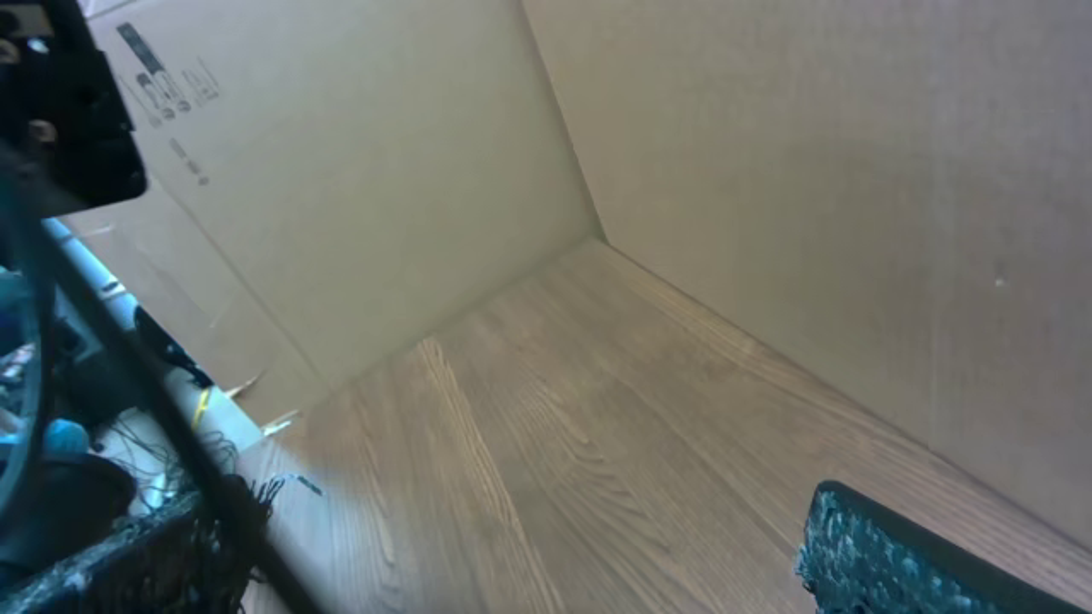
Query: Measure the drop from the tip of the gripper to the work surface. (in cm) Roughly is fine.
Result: about 45 cm
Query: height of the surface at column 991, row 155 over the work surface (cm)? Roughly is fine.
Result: about 32 cm
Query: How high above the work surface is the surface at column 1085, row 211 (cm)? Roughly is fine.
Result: about 30 cm
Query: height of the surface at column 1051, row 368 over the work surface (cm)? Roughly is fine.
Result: about 17 cm
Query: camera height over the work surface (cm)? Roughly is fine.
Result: about 52 cm
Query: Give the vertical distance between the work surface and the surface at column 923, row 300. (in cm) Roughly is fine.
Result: about 19 cm
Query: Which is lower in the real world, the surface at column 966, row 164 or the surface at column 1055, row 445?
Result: the surface at column 1055, row 445
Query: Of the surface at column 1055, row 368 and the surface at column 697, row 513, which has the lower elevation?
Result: the surface at column 697, row 513
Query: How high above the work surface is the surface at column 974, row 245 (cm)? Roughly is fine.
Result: about 25 cm
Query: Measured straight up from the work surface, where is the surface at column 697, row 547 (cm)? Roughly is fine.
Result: about 0 cm
